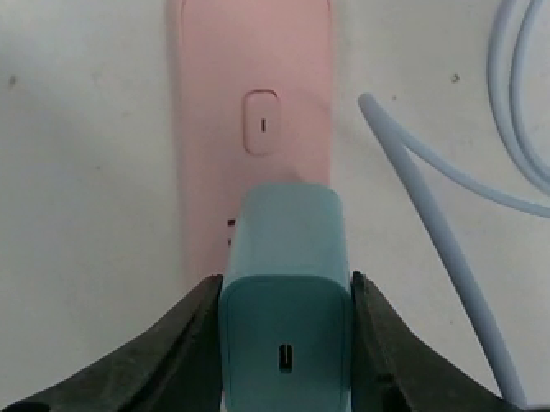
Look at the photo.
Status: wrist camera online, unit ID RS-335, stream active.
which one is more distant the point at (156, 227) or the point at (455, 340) point at (455, 340)
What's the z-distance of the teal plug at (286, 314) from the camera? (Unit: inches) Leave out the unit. 5.1
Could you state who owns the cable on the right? The owner of the cable cannot be determined from the photo.
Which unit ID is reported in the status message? The unit ID is RS-335.
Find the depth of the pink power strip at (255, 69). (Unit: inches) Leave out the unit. 7.1
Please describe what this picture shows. A dark gripper holds a teal block-shaped object with a small slot above a flat pink object, with a pale blue cable lying on a light surface to the right.
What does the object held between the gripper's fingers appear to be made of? It appears to be made of plastic.
